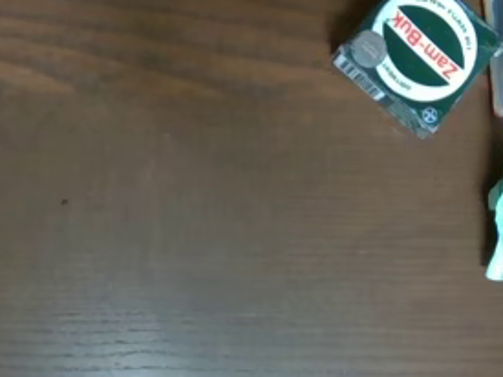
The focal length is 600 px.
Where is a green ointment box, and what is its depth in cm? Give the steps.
Location: (419, 52)
Opposite edges: (376, 100), (464, 2)
Apparent size = sqrt((464 - 376)^2 + (100 - 2)^2) = 132 px
Actual size: about 6.5 cm
Depth = focal length * actual size / apparent size = 600 * 6.5 / 132 = 29.5 cm
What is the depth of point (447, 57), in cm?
29.7
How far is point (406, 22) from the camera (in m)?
0.293
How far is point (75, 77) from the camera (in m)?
0.295
